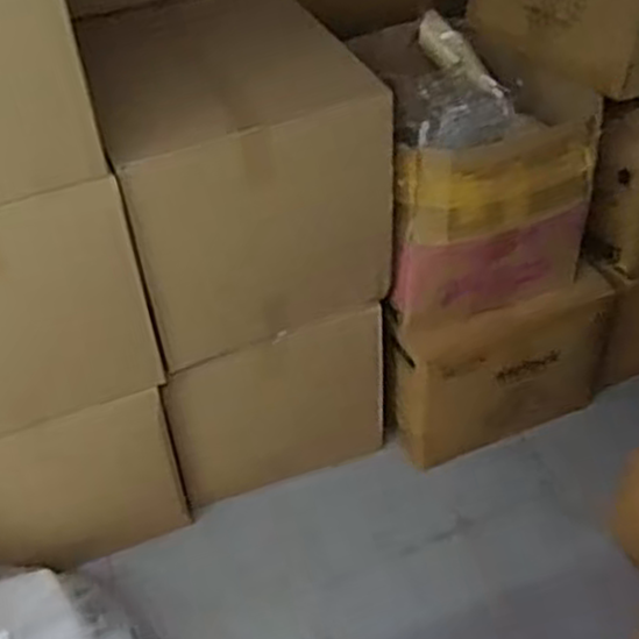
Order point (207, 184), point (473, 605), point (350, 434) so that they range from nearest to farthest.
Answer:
point (207, 184) → point (473, 605) → point (350, 434)

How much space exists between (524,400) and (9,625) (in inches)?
43.05

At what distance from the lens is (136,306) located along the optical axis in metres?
1.413

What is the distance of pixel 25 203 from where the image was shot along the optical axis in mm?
1222

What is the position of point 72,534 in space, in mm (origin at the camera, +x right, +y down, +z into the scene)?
(-492, 431, 1693)

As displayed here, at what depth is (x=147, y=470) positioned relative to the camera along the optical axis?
1.680 meters

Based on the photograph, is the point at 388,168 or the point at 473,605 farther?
the point at 473,605

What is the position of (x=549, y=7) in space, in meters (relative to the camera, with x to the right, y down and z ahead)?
(0.427, -0.575, 1.649)

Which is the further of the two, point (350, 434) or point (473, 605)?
point (350, 434)

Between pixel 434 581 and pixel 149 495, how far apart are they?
23.53 inches

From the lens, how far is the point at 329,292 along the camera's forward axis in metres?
1.592

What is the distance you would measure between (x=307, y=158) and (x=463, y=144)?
0.321 meters

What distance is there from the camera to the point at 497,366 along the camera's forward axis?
5.787 ft

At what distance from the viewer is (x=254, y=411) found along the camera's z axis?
1741 mm

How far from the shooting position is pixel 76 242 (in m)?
1.289

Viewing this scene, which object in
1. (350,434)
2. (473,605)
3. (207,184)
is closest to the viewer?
(207,184)

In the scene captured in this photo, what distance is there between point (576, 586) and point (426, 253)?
706 millimetres

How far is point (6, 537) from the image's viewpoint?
162.4 cm

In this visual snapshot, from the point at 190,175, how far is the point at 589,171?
0.790 m

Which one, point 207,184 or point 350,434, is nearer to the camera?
point 207,184

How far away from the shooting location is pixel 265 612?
1.656 meters

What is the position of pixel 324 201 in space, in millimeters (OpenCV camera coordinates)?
(7, -193, 1459)

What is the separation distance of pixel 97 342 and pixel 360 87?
1.948ft
